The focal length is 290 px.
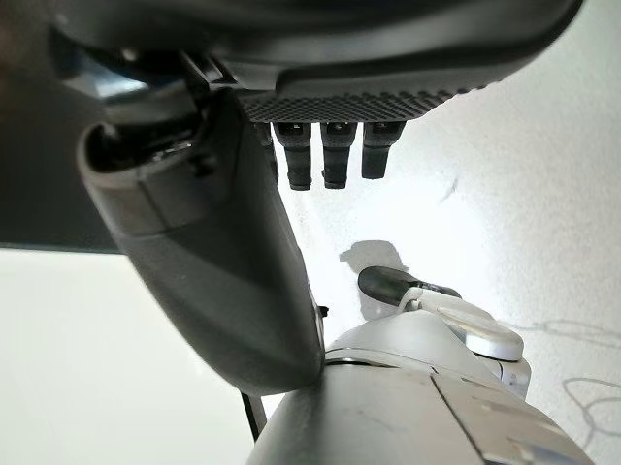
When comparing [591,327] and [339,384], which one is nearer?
[339,384]

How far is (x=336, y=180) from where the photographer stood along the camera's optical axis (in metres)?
0.202

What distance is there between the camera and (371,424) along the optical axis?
3.24 inches

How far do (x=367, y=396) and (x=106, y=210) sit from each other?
0.304 ft

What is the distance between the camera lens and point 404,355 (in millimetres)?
149

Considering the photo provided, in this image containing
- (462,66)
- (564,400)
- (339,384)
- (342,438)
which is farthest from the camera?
(564,400)

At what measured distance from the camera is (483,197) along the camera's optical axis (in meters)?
0.677

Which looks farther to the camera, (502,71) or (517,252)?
(517,252)

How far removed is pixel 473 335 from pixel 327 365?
20.0 centimetres

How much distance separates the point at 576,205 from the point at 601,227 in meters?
0.063

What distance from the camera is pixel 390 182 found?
29.22 inches

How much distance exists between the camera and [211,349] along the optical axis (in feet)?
0.244

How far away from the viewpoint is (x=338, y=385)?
10.8 cm

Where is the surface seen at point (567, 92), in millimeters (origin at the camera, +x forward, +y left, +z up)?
(668, -585, 343)

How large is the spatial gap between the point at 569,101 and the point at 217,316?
0.916m

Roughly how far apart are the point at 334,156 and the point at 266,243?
12.3 centimetres

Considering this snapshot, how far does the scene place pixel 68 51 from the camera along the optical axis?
0.044 metres

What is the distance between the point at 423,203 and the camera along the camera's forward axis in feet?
2.326

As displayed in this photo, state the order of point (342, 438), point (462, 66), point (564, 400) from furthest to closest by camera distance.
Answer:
point (564, 400) > point (342, 438) > point (462, 66)

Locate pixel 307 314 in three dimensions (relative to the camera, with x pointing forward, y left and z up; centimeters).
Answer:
(8.4, 0.1, -2.1)

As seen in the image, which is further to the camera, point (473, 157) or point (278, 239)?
point (473, 157)

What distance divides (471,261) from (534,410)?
0.615m

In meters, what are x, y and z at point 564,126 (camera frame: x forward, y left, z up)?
(0.659, -0.568, 0.261)
